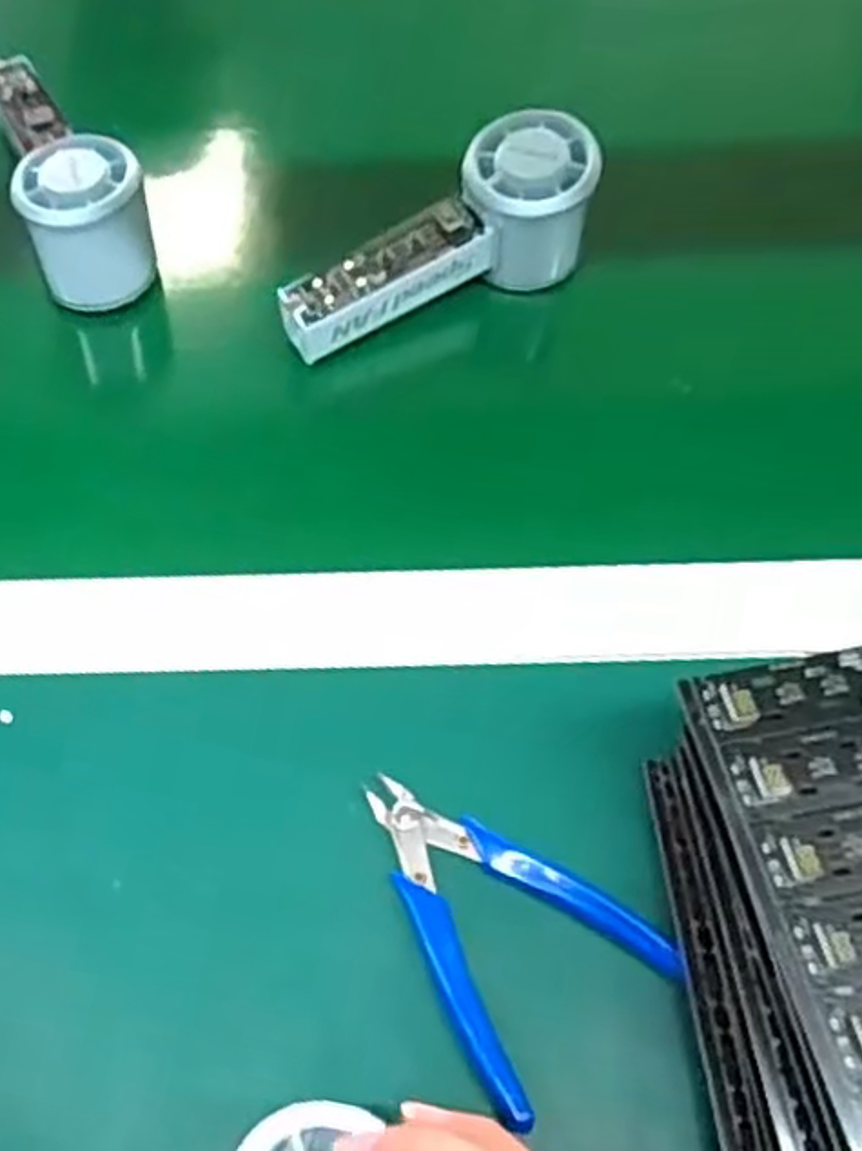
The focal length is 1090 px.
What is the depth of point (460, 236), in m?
0.47
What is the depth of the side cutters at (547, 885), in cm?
37.8
